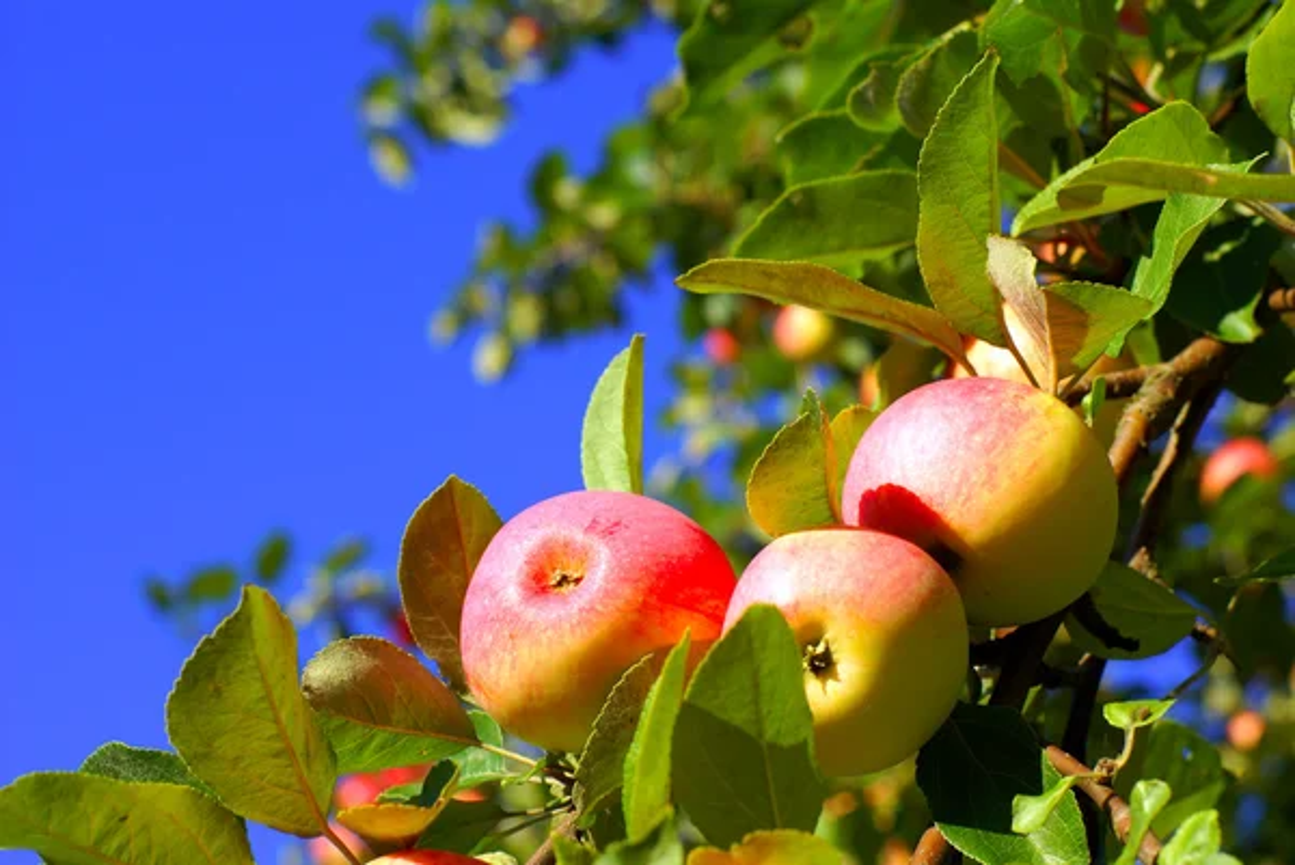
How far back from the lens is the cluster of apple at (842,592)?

I'd estimate 20 inches.

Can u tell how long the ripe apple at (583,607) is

3 inches end to end.

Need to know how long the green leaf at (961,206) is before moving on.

Around 3 inches, longest side.

